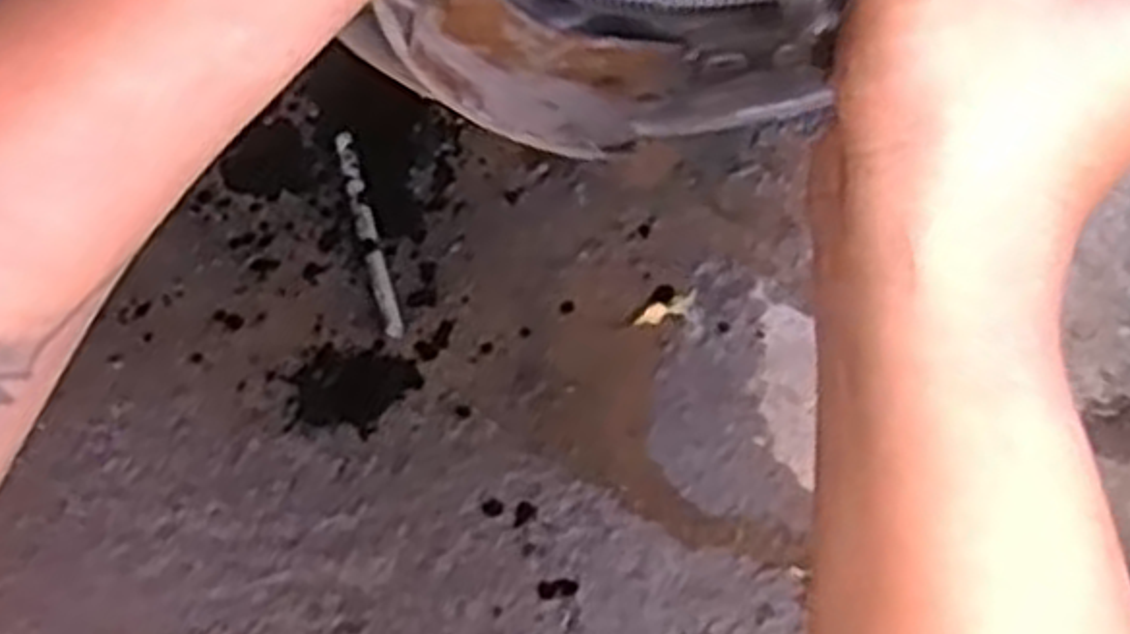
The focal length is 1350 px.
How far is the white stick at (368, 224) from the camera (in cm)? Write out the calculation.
Endpoints: (339, 132), (397, 342)
Physical span ≈ 13.1 cm
Span in the image = √((397 − 339)² + (342 − 132)²) = 218 px
Distance = focal length × physical span ÷ span in the image = 1350 × 13.1 ÷ 218 = 81.1 cm
